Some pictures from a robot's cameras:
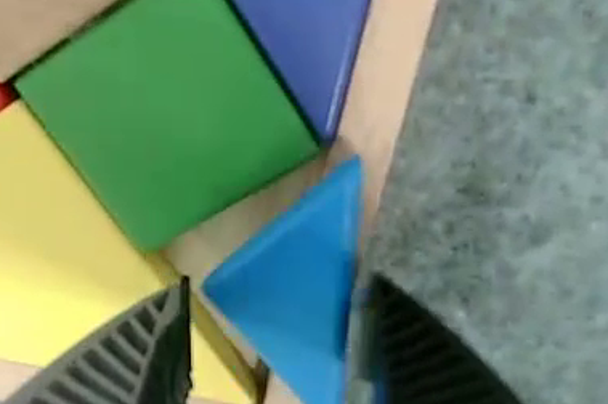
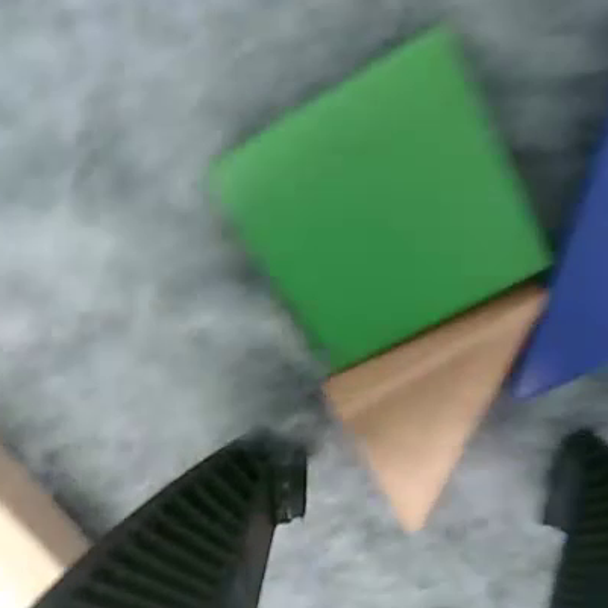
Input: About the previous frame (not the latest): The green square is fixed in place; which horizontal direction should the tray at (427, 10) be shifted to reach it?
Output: Left.
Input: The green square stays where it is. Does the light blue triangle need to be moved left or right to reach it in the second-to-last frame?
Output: Left.
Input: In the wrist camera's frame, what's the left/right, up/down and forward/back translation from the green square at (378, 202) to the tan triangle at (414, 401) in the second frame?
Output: Right 6 millimetres, down 28 millimetres, forward 14 millimetres.
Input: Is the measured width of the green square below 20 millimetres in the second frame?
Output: No.
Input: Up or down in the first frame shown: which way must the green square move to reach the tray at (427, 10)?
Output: Up.
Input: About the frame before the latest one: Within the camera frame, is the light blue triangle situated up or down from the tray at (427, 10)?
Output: Down.
